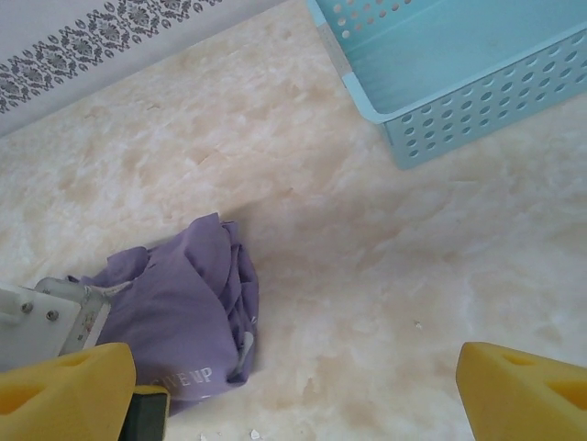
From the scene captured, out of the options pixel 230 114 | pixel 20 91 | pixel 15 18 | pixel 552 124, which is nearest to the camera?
pixel 552 124

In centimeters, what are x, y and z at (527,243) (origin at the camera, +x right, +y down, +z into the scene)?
(17.0, 1.4, 25.9)

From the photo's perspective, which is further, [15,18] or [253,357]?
[15,18]

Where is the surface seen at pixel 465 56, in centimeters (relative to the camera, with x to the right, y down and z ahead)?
(17.0, -16.6, 35.4)

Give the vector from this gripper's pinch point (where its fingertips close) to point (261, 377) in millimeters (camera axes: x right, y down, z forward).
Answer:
(-27, 90, 201)

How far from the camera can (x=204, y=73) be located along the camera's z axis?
0.53 meters

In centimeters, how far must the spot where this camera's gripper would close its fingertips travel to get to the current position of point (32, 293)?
19.1

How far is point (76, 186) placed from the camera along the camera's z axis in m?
0.54

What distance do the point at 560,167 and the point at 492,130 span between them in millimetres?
59

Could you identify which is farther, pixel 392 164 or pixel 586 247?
pixel 392 164

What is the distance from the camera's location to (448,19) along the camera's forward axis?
38.4 centimetres

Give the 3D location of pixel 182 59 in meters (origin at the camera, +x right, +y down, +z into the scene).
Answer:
(-0.178, -0.266, 0.577)

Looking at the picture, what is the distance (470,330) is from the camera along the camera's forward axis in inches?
9.85

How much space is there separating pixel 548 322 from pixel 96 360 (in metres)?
0.26

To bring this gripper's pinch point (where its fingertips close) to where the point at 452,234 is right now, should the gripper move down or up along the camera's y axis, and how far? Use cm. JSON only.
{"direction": "up", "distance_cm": 2.7}

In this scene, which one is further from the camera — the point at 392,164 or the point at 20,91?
the point at 20,91

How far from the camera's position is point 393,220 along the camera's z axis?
31.0 centimetres

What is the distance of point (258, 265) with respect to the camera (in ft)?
1.13

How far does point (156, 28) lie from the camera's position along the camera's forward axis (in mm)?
570

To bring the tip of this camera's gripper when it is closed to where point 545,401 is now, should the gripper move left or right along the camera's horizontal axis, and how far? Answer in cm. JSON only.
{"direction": "right", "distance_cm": 4.4}

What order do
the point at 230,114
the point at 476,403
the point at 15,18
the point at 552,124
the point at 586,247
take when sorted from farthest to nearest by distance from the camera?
the point at 15,18 → the point at 230,114 → the point at 552,124 → the point at 586,247 → the point at 476,403

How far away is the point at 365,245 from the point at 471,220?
0.09m

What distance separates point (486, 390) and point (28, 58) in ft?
2.56

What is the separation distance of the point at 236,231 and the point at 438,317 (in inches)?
7.76

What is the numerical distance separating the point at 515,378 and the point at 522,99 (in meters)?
0.28

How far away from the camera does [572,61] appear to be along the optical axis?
254mm

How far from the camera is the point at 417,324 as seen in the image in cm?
26.6
